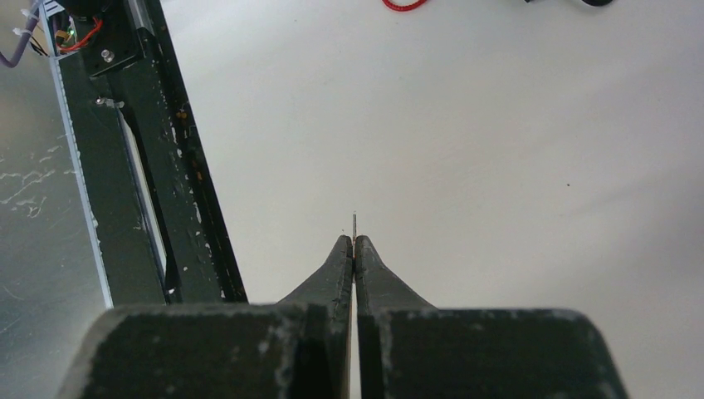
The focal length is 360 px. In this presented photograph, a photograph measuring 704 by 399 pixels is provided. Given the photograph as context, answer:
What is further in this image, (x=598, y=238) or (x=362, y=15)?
(x=362, y=15)

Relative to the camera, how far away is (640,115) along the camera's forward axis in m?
0.340

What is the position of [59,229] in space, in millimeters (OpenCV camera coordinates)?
(-335, 34, 401)

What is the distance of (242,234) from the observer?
0.375 meters

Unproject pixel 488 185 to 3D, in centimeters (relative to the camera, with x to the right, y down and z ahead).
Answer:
(13.0, -1.4, 34.8)

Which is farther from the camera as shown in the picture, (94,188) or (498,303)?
(94,188)

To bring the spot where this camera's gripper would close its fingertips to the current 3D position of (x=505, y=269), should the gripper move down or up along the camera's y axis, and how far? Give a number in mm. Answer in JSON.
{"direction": "down", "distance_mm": 47}

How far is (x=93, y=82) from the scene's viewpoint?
426 millimetres

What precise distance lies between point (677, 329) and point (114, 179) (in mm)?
575

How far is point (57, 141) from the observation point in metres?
0.421

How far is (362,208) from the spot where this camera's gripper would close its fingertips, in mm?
213

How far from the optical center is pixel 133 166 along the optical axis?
403 millimetres

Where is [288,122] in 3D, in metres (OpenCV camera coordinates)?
(-0.073, -0.084, 0.390)

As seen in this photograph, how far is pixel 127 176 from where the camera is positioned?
0.399 metres

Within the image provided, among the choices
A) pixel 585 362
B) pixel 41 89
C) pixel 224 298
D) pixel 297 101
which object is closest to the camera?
pixel 585 362

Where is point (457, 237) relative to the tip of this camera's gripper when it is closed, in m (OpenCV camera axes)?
(0.099, 0.018, 0.195)

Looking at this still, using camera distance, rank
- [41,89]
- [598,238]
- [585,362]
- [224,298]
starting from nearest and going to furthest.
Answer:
1. [585,362]
2. [598,238]
3. [224,298]
4. [41,89]

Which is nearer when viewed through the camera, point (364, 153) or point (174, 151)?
point (364, 153)

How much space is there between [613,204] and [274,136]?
34.2cm

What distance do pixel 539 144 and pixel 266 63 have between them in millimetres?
304

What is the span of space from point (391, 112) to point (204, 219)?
0.754ft

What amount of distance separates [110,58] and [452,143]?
0.411 m

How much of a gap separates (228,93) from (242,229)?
0.158 meters

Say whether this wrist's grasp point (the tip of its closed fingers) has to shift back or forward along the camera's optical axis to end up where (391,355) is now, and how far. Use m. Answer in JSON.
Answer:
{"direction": "back", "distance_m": 0.116}

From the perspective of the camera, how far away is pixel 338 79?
390 mm

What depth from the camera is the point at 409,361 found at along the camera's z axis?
32mm

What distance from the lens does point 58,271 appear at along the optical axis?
15.44 inches
